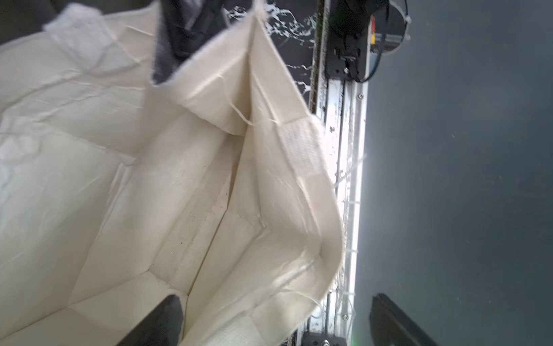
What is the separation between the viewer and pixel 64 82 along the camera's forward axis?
0.550 ft

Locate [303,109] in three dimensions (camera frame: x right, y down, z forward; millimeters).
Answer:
(18, -40, 154)

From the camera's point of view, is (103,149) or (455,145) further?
(455,145)

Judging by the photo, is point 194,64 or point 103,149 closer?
point 194,64

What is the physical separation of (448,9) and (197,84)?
0.52 m

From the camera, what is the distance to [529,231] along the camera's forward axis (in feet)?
1.27

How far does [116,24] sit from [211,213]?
27.0 cm

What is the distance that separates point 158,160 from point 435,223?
451 mm

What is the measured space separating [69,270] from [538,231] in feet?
2.26

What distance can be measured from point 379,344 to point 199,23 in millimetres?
186

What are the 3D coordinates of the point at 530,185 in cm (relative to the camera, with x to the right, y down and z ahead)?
(44.1, 2.1, 39.4)

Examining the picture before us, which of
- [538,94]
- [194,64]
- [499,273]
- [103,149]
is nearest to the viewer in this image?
[194,64]

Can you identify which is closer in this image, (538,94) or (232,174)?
(232,174)

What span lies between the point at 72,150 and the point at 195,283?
0.754 feet

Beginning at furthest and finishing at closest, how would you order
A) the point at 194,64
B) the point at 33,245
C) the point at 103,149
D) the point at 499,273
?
the point at 499,273
the point at 103,149
the point at 33,245
the point at 194,64

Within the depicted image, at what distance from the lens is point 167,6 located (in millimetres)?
134

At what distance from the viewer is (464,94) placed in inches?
16.22

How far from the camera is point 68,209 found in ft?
0.74

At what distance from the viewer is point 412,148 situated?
40.2 centimetres

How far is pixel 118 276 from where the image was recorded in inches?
12.06

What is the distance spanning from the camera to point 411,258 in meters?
0.38

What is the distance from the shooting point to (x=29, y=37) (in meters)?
0.14

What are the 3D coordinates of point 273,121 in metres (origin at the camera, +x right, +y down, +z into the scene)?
(-0.002, -0.035, 0.168)
